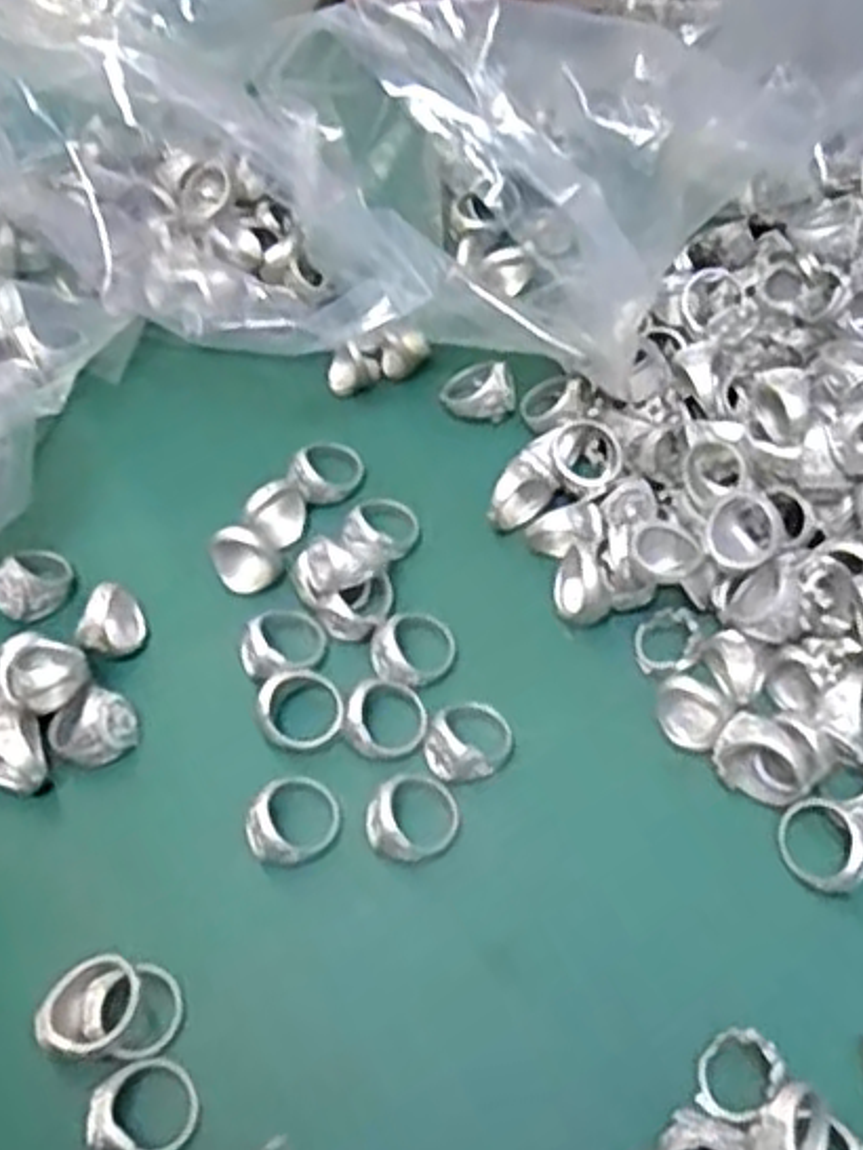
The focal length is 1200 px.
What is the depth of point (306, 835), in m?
0.366
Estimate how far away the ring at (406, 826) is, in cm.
37.2
